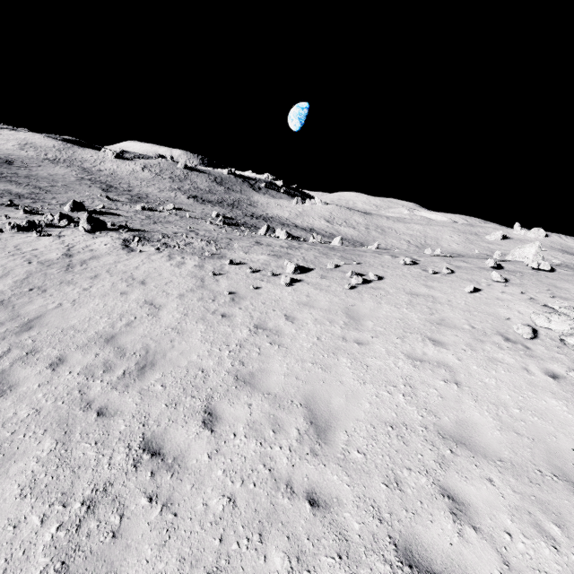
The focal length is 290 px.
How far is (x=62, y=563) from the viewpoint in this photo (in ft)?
11.2

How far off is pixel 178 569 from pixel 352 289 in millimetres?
9303

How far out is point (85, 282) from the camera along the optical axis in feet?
36.0

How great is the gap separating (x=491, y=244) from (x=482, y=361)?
73371 mm

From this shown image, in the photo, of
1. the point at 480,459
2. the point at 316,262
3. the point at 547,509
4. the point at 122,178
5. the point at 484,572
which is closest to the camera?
the point at 484,572

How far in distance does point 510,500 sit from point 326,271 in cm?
998

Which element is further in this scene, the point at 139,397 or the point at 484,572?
the point at 139,397

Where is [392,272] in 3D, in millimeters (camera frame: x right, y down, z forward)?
(4753, -667, 12945)

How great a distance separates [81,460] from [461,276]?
13.4m

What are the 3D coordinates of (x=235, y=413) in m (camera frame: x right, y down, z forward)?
(-1.00, 2.45, 5.55)

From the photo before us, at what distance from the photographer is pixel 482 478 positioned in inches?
177

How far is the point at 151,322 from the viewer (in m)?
8.54

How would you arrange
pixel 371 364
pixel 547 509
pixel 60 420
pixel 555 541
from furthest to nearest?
pixel 371 364 → pixel 60 420 → pixel 547 509 → pixel 555 541

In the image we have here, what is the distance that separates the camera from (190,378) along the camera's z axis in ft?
21.1

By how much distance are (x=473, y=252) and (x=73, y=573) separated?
69.6 m

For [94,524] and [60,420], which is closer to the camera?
[94,524]

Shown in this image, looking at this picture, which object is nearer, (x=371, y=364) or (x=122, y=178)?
(x=371, y=364)

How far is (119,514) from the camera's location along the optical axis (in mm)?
3912

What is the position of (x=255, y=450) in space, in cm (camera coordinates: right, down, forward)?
(-54, 277, 486)

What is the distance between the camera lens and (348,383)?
637 centimetres

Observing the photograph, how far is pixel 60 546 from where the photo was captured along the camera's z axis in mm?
3562

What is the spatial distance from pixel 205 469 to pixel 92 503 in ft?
5.03

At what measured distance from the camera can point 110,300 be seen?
970cm
